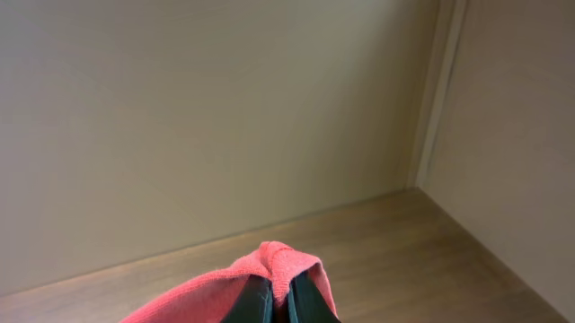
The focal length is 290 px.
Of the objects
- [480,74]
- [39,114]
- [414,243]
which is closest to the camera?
[39,114]

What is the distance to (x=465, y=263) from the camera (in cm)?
68.1

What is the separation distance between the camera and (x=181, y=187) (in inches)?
28.56

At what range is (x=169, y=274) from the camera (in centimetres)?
77.1

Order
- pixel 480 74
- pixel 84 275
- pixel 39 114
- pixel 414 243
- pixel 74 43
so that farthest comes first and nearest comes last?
pixel 84 275 → pixel 414 243 → pixel 480 74 → pixel 39 114 → pixel 74 43

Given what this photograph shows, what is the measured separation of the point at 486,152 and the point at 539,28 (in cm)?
26.7

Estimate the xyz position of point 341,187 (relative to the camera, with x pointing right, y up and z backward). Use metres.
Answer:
(0.166, -0.077, -0.850)

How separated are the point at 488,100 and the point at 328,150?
373mm

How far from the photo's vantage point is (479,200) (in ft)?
2.340

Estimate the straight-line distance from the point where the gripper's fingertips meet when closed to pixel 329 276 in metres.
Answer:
0.664

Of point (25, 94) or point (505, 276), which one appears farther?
point (505, 276)

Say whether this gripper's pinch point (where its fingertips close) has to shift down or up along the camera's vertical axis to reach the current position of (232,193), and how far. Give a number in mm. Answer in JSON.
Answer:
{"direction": "down", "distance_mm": 52}

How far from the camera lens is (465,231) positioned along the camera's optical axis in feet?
2.487

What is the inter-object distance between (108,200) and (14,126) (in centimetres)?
23.5

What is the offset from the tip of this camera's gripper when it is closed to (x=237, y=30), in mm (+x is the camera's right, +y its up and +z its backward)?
(-92, 288, -470)

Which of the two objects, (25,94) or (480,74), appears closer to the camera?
(25,94)

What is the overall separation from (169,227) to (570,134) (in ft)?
2.901

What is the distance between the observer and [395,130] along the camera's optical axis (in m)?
0.785

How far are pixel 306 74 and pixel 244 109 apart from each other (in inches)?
6.26

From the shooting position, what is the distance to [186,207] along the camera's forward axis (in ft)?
2.501

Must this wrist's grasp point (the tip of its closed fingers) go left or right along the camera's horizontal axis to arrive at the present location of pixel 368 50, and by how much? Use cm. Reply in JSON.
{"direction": "right", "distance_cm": 18.8}

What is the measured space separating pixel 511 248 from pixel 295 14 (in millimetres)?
699

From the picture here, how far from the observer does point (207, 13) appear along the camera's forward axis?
0.537 meters

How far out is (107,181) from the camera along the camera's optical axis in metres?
0.672

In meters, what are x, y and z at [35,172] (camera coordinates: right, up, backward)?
(-0.539, -0.026, -0.624)

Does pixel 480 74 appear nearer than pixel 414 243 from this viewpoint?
Yes

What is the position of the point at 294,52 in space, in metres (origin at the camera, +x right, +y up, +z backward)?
(0.020, 0.228, -0.613)
